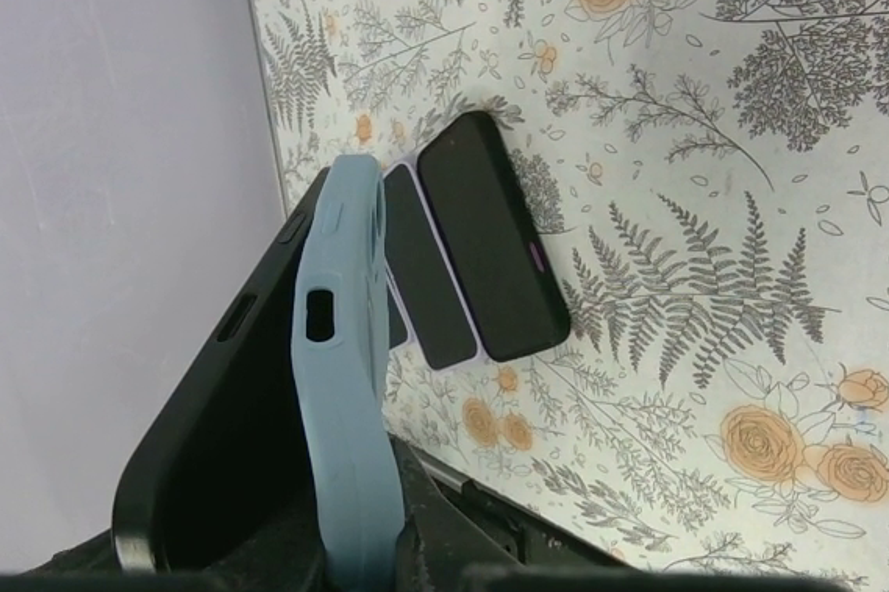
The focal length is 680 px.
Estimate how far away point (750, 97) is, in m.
0.277
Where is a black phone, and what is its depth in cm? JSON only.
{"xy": [467, 172], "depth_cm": 41.8}
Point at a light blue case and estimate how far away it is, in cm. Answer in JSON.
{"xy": [338, 355], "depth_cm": 11.7}
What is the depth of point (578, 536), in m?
0.456
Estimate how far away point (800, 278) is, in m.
0.283
